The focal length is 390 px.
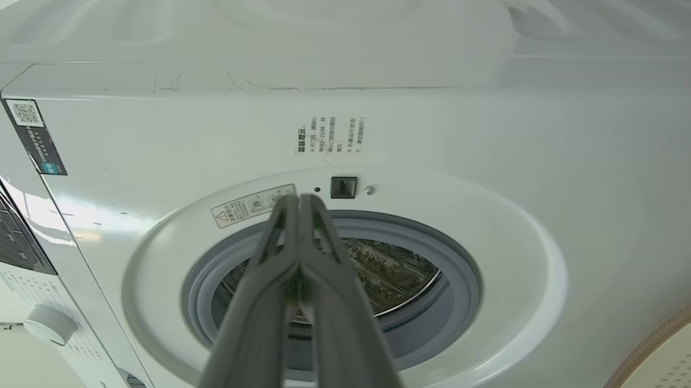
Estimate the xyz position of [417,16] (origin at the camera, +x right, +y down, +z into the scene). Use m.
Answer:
(0.073, -0.180, 0.398)

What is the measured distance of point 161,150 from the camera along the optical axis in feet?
0.89

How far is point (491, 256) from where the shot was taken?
41.7 cm

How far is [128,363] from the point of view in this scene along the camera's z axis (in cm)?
48.7

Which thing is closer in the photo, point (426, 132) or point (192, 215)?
point (426, 132)

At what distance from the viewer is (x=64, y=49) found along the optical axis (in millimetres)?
286

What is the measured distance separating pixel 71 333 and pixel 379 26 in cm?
48.8

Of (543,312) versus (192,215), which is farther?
(543,312)

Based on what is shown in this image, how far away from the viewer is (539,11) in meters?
0.44

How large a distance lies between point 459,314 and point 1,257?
1.673ft

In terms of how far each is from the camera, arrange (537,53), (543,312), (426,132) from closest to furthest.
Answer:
1. (426,132)
2. (537,53)
3. (543,312)

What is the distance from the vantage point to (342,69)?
0.28m

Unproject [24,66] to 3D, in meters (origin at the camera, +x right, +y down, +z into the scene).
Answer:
(-0.244, -0.097, 0.259)

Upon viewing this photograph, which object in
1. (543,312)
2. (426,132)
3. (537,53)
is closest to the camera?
(426,132)

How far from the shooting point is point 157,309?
16.92 inches

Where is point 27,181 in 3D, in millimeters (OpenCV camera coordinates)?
(-258, -10, 281)

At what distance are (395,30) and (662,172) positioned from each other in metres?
0.25

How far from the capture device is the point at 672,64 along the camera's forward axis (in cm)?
32.0

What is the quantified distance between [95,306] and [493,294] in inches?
17.61

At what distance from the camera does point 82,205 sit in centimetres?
29.8

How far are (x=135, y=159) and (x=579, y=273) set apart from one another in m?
0.43

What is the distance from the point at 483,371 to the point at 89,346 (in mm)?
530
